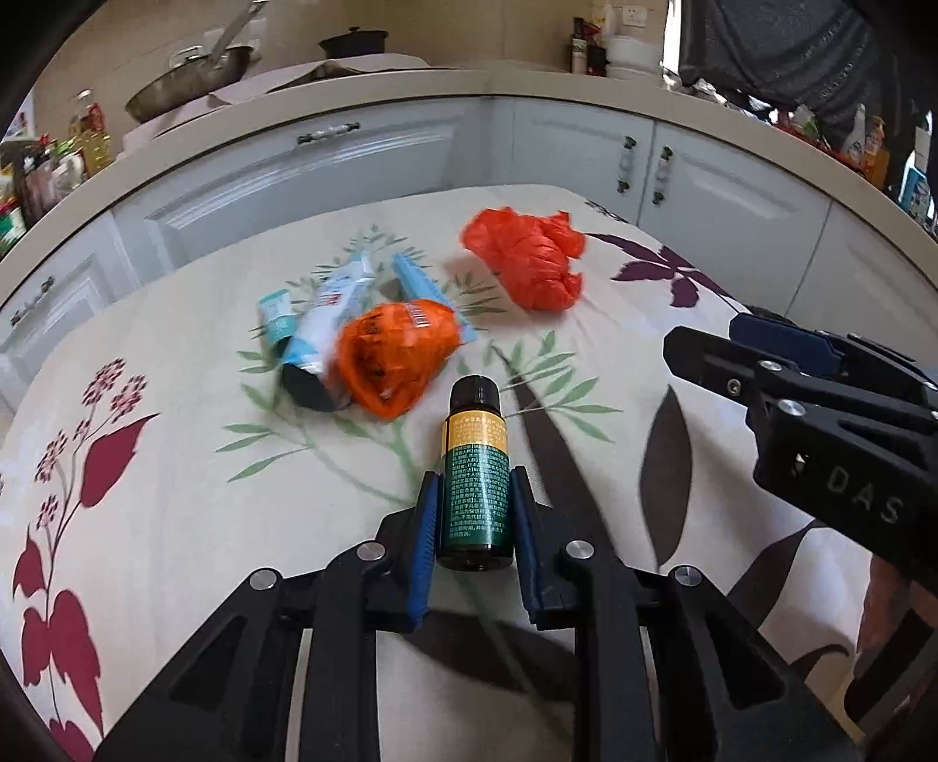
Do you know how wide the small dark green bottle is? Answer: Around 2.1 cm across.
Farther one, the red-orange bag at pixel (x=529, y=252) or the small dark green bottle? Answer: The red-orange bag is further.
